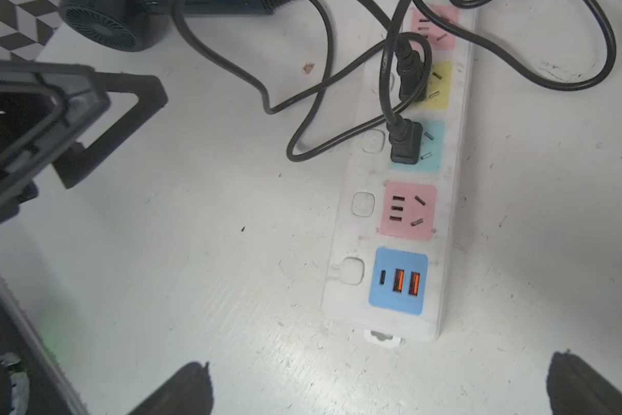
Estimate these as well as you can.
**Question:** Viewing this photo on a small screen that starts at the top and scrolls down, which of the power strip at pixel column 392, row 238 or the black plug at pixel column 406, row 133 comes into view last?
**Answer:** the power strip

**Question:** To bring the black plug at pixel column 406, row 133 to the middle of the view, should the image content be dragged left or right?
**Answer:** left

